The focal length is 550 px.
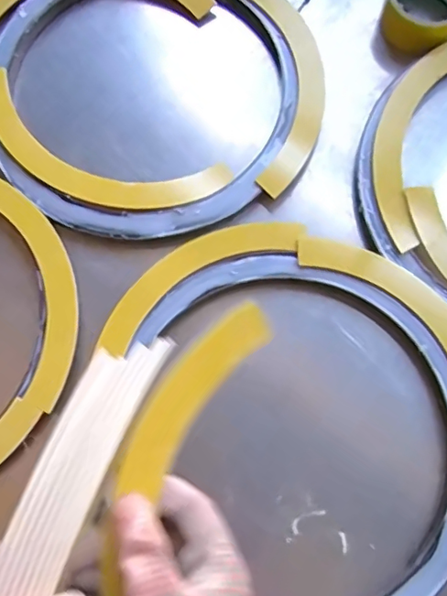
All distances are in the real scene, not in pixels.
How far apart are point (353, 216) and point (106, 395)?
0.344 metres

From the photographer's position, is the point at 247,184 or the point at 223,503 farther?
the point at 247,184

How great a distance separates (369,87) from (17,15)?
39.2cm

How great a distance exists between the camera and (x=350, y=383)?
1.637 ft

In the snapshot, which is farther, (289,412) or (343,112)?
(343,112)

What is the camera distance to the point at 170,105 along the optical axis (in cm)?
58.5

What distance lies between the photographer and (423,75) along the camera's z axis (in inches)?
21.61

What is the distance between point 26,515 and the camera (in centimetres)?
27.0

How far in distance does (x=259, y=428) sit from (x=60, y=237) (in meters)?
0.269

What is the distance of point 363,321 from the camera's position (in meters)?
0.512

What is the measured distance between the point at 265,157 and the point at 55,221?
0.714ft

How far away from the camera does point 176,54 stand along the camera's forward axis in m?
0.601

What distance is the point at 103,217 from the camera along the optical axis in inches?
21.28

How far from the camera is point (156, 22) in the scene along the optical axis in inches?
23.89

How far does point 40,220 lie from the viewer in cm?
53.1

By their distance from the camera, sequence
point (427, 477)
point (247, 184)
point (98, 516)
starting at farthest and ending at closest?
point (247, 184) → point (427, 477) → point (98, 516)

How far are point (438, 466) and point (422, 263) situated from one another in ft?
0.601

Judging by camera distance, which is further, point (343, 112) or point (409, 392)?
point (343, 112)

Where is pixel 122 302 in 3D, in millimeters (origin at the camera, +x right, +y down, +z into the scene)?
(-94, 4, 510)

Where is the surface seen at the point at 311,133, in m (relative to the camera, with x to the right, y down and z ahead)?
(0.091, -0.169, 0.558)

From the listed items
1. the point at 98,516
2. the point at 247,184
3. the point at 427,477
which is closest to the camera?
the point at 98,516

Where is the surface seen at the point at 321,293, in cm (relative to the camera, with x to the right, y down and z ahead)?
(9.4, -0.4, 52.2)

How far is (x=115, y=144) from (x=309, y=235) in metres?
0.230
